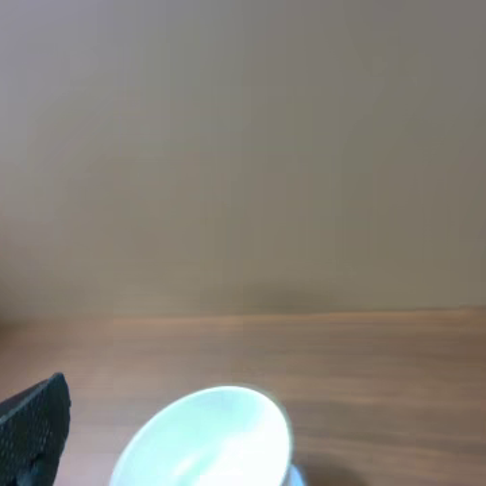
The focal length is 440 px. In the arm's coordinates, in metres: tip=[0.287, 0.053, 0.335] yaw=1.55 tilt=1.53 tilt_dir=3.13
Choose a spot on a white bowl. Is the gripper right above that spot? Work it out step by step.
White bowl: pixel (215, 440)
Going straight down, the gripper lands: below the image
Gap right in the image ≈ -0.150 m
Gap up in the image ≈ 0.249 m
Image right, in the arm's axes = (cos(yaw), sin(yaw)) = (cos(1.55), sin(1.55)) = (0.021, 1.000)
Image up, in the arm's axes = (-sin(yaw), cos(yaw)) = (-1.000, 0.021)
Move = gap right × image right + gap up × image up = -0.150 × (0.021, 1.000) + 0.249 × (-1.000, 0.021) = (-0.252, -0.145) m
Target = tip + move = (0.287, 0.053) + (-0.252, -0.145) = (0.035, -0.092) m
Distance to move = √((-0.252)² + (-0.145)²) = 0.291 m
Lined up (within 0.02 m)? 0.291 ≥ 0.02, so no
